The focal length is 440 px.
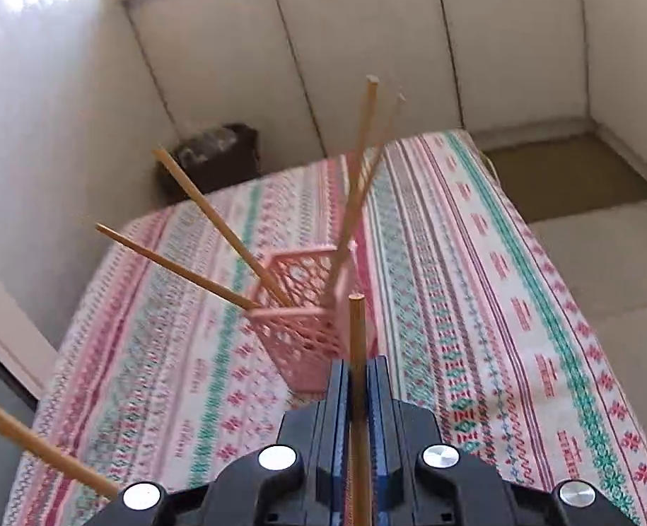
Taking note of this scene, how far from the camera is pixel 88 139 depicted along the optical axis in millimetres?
805

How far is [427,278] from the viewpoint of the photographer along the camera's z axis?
0.432m

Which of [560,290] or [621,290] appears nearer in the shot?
[560,290]

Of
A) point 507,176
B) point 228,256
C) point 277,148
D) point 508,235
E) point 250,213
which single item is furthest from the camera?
point 277,148

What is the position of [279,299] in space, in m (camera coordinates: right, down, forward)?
(-0.035, 0.029, 0.346)

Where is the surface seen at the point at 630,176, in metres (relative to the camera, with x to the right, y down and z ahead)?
(0.813, -0.236, 0.938)

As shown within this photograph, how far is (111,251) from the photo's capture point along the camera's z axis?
2.188 ft

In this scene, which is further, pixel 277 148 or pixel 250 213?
pixel 277 148

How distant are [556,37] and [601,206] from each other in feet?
1.607

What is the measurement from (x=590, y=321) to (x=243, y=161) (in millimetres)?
835

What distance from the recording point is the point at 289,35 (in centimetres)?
101.9

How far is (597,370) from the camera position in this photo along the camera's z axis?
28.6cm

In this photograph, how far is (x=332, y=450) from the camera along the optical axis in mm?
80

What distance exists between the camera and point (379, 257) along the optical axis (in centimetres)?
48.0

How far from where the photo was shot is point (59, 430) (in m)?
0.400

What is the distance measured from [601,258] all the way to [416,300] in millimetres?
604

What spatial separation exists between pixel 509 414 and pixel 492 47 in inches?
40.77

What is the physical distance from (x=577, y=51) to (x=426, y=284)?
3.337ft

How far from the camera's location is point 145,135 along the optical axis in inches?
40.65

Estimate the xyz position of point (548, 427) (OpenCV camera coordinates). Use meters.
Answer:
(0.160, 0.119, 0.268)

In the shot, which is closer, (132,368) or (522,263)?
(522,263)

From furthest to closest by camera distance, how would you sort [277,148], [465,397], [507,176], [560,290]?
[277,148] > [507,176] > [560,290] > [465,397]

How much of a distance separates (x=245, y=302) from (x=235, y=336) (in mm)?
150
